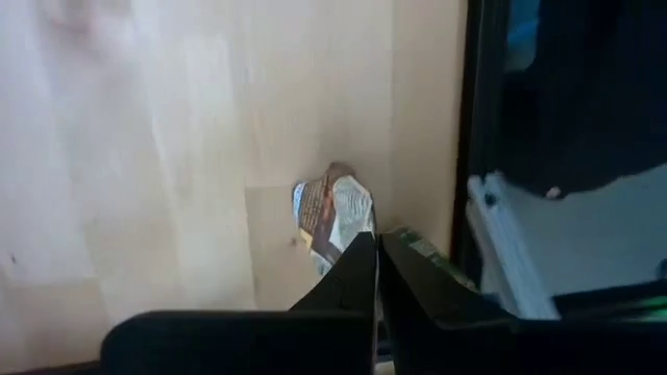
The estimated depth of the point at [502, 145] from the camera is 235 mm.
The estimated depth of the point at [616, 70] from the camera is 236 mm.
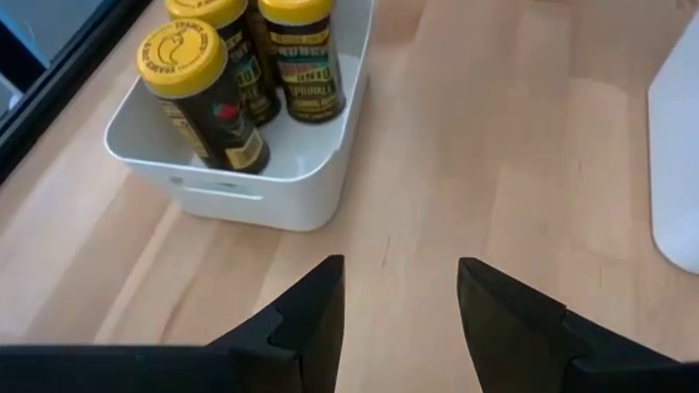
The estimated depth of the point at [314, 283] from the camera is 85 mm.
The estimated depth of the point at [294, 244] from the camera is 282 mm.
